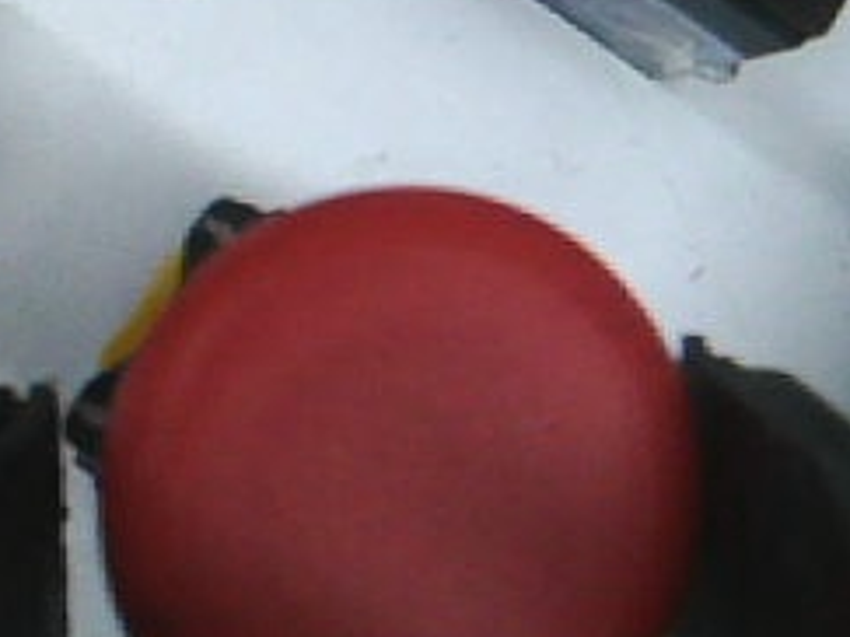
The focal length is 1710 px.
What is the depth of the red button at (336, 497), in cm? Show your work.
Physical span: about 3.9 cm
Opposite edges: (103, 497), (697, 497)
Span in pixels = 697 - 103 = 594 px
Distance from the camera = focal length * physical span / span in pixels = 1710 * 3.9 / 594 = 11.2 cm
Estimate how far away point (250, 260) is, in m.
0.113
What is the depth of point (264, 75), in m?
0.186
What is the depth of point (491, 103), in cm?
19.1
